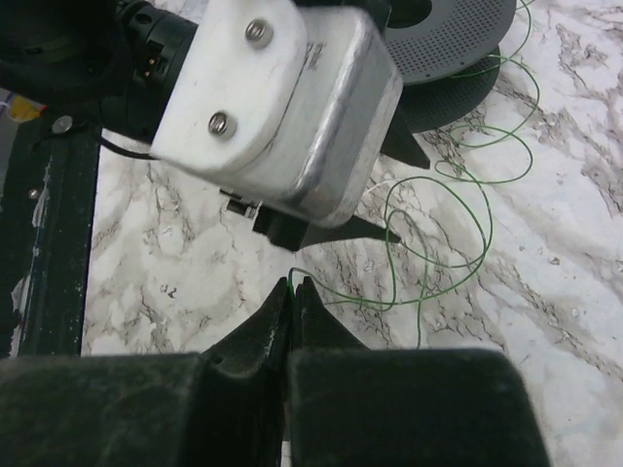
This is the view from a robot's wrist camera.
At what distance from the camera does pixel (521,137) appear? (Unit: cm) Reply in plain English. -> The distance from the camera to pixel (521,137) is 35.2 cm.
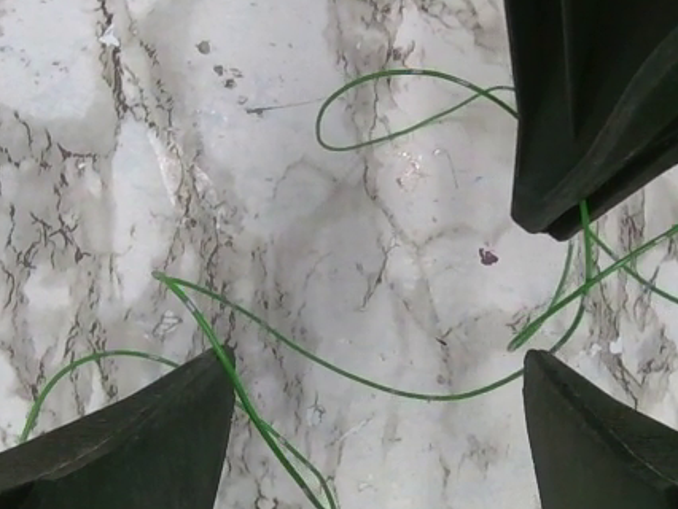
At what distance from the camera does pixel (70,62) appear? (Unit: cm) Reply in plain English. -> The distance from the camera to pixel (70,62) is 27.2 cm.
